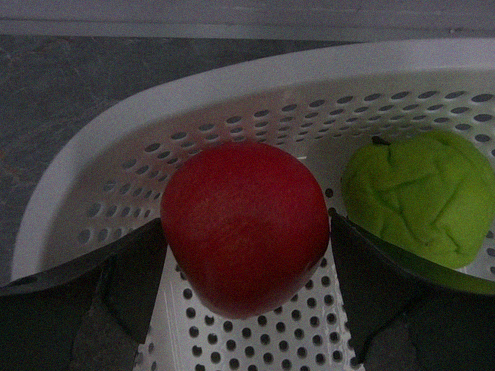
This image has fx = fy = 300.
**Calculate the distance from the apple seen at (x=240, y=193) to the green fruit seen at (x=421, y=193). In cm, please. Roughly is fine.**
8 centimetres

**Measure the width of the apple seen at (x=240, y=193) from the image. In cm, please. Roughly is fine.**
Roughly 7 centimetres.

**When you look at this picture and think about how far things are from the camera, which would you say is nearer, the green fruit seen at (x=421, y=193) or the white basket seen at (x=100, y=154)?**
The white basket is in front.

